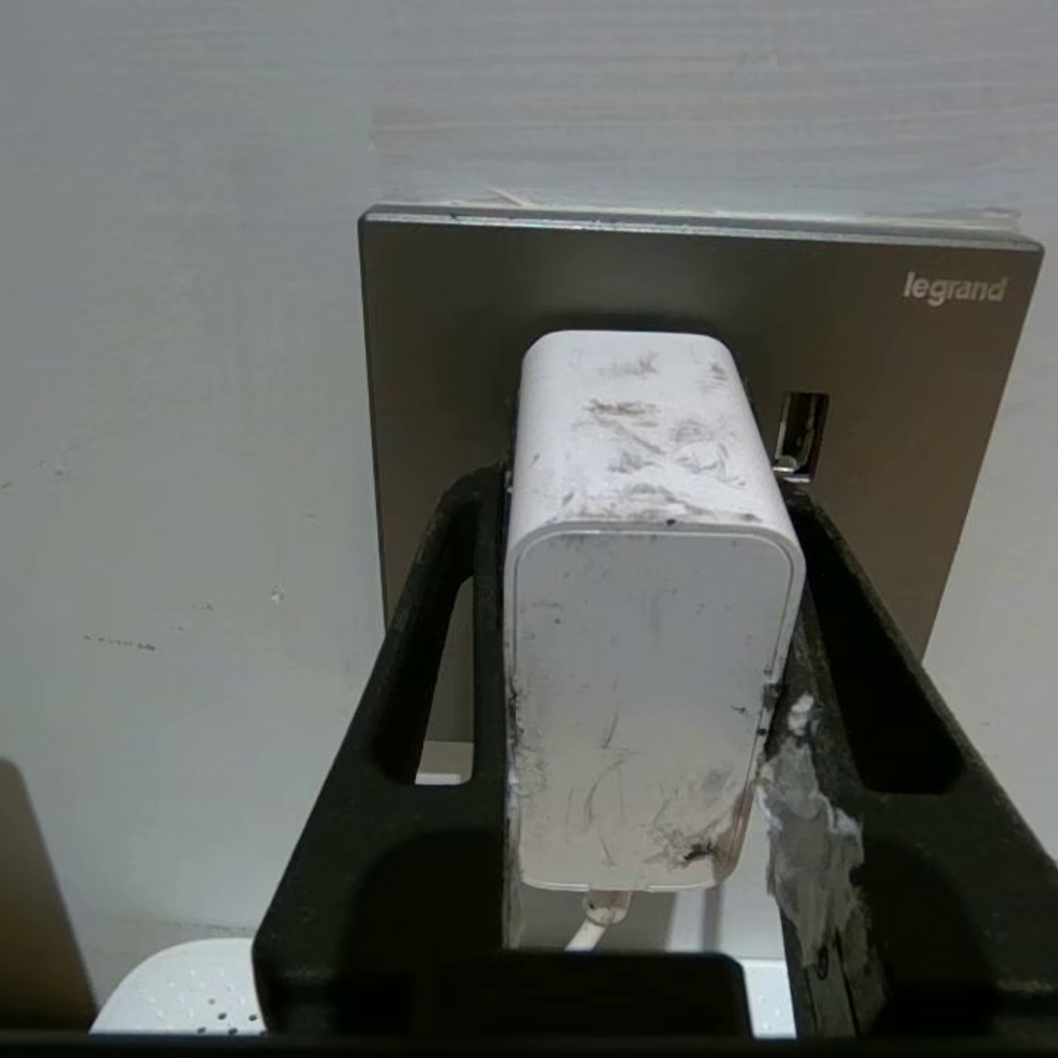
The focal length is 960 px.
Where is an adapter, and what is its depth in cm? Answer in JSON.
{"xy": [648, 619], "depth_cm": 9.7}
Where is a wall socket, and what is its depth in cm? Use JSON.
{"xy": [895, 368], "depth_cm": 13.2}
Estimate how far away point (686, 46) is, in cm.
12.2
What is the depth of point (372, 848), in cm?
7.6
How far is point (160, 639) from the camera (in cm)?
17.9
